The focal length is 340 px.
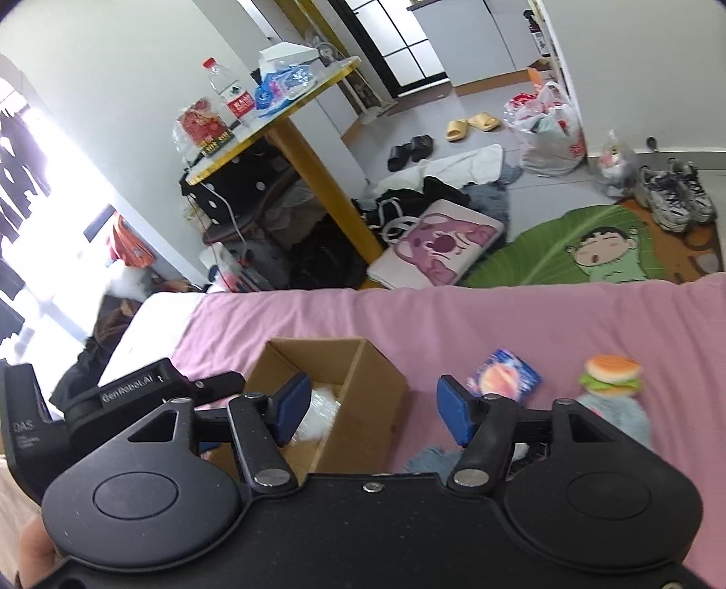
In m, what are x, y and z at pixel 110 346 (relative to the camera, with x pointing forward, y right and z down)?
(1.567, -1.576, 0.283)

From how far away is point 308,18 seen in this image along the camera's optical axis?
2081 millimetres

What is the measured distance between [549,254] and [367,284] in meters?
0.59

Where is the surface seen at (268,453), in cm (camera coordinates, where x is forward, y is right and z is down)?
(6.5, -2.2, 3.3)

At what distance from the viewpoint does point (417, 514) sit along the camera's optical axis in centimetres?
4.8

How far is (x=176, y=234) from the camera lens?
1335 mm

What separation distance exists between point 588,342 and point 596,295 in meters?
0.06

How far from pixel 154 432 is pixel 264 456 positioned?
3.6 cm

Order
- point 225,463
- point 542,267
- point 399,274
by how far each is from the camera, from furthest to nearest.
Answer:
point 399,274
point 542,267
point 225,463

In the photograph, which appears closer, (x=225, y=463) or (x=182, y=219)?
(x=225, y=463)

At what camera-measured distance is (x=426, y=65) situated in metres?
2.31

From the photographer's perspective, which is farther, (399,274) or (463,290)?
(399,274)

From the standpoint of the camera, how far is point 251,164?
1202 mm

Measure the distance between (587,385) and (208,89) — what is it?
170.3 centimetres

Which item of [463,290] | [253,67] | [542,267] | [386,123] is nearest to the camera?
[463,290]

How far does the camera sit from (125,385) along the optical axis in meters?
0.16

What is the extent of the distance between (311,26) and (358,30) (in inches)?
16.02

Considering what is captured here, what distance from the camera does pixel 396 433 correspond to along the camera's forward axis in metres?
0.32

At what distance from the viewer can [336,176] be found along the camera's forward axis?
154.9 cm

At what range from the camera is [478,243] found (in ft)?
3.17

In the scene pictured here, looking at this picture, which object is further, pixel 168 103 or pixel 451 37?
pixel 451 37

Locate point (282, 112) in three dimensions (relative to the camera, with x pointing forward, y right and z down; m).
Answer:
(0.561, -0.175, -0.358)

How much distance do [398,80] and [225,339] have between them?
2818mm
